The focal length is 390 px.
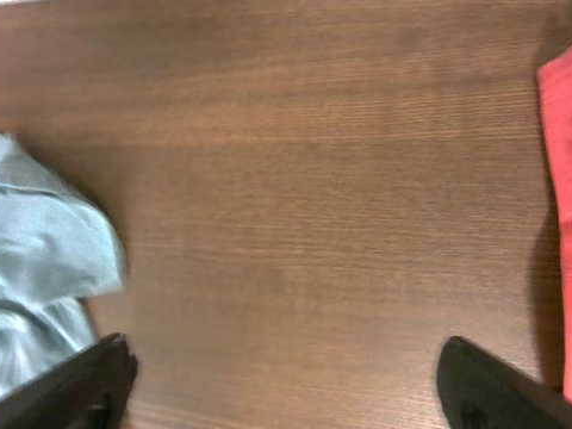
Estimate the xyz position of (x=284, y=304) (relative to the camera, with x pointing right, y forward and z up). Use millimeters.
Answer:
(-1, 324, -75)

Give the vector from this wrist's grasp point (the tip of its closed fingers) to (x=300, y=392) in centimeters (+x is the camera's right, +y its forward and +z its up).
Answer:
(1.3, 22.5, -11.3)

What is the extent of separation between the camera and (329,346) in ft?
1.034

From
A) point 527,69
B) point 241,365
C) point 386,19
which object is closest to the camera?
point 527,69

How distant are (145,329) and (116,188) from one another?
0.435 feet

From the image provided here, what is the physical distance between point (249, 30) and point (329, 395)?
0.315 meters

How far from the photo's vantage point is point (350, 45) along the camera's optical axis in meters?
0.315

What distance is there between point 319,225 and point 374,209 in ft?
0.151

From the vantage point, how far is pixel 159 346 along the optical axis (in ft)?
1.143

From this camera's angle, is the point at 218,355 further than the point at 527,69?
Yes

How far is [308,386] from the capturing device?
0.318 meters

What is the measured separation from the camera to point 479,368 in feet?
0.249

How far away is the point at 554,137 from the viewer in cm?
27.2

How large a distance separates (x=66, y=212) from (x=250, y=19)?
248mm

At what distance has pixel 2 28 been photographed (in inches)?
15.34

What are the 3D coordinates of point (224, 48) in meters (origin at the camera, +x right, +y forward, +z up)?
(-0.054, 0.338, 0.146)

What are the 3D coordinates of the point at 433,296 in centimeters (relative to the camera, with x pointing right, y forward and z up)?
(11.4, 29.8, -6.3)

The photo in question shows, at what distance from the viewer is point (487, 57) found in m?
0.293

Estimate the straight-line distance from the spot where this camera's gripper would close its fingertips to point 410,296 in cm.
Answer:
23.1

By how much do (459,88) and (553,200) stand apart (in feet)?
0.354

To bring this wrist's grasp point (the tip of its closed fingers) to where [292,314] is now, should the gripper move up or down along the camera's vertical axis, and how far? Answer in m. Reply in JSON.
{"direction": "down", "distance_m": 0.048}

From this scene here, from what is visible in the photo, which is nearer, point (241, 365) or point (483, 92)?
point (483, 92)

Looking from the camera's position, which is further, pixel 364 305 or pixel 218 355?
pixel 218 355

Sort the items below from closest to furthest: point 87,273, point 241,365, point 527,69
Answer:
1. point 527,69
2. point 241,365
3. point 87,273

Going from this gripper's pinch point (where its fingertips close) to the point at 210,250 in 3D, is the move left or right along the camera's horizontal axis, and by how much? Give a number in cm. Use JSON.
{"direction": "left", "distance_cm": 6.6}

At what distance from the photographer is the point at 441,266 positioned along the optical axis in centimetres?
29.7

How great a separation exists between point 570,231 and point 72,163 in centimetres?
42.0
